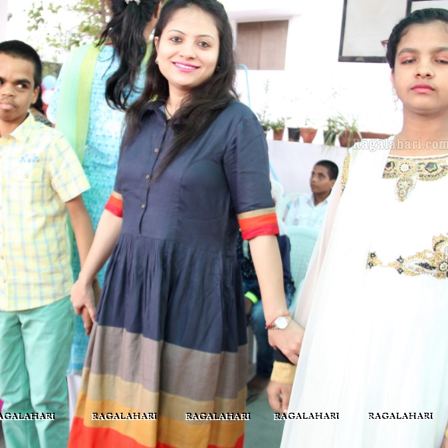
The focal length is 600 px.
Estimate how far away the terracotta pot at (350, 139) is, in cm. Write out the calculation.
Opposite edges: (338, 138), (360, 138)
Real span ~ 22.0 cm
Apparent span = 360 - 338 = 22 px
Distance from the camera = focal length * real span / apparent span = 600 * 22.0 / 22 = 600.0 cm
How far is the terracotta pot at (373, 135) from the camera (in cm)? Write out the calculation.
Opposite edges: (360, 134), (391, 135)
Real span ~ 31.1 cm
Apparent span = sqrt((391 - 360)**2 + (135 - 134)**2) = 31 px
Distance from the camera = focal length * real span / apparent span = 600 * 31.1 / 31 = 601.9 cm
